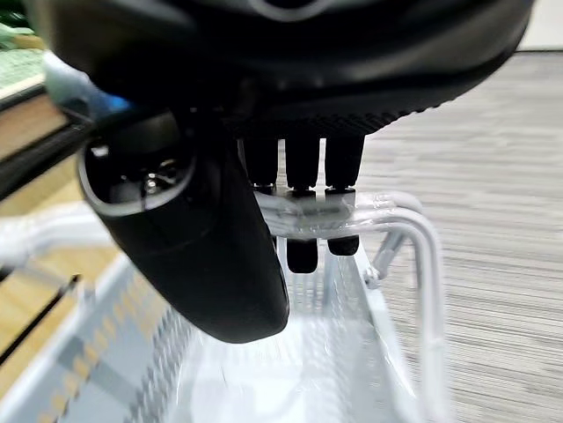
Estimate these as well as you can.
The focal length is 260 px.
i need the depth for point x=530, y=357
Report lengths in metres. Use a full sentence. Along the camera's viewing axis, point x=530, y=357 is 0.607 m out.
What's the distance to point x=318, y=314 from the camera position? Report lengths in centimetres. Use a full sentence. Point x=318, y=314 sits 40.1 cm from the camera.
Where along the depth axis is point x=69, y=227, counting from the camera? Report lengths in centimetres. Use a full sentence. Point x=69, y=227 is at a depth of 15.5 cm.
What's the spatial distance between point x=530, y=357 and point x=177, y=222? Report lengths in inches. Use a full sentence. Between point x=530, y=357 and point x=177, y=222, the distance is 34.5 in.
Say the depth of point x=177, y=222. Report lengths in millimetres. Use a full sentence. The z-distance from the camera to point x=177, y=222 is 52 mm.
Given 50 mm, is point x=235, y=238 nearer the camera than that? no
